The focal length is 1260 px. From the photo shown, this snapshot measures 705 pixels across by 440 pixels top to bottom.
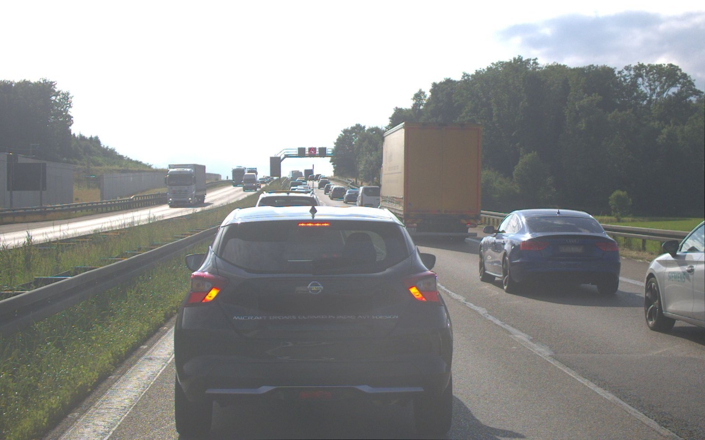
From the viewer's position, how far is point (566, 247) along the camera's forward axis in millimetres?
19509

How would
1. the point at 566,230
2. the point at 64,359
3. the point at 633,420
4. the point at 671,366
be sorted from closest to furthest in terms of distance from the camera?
1. the point at 633,420
2. the point at 64,359
3. the point at 671,366
4. the point at 566,230

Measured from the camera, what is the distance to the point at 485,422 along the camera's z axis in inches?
341

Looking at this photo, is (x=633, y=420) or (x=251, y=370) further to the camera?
(x=633, y=420)

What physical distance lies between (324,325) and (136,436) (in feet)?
5.02

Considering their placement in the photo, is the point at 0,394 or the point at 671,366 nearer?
the point at 0,394

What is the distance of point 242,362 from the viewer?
292 inches

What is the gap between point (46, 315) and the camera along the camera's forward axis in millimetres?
10772

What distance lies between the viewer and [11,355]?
9603 mm

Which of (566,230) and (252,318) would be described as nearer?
(252,318)

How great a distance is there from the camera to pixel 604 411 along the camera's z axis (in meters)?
9.12

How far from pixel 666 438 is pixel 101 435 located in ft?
11.9

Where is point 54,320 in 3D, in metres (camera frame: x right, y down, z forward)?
(-2.64, 0.93, 11.23)

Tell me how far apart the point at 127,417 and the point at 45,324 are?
2.37 metres

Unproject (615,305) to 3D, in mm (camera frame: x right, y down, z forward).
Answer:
(3867, 1313, 18363)

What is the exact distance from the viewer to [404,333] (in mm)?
7506

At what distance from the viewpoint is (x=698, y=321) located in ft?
44.5

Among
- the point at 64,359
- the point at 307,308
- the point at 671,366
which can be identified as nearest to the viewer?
the point at 307,308

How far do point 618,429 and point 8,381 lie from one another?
402 centimetres

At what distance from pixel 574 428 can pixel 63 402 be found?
346 cm

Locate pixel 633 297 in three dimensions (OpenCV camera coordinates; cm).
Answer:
(450, 130, 1997)

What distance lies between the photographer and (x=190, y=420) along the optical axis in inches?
301

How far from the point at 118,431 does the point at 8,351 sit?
135 centimetres
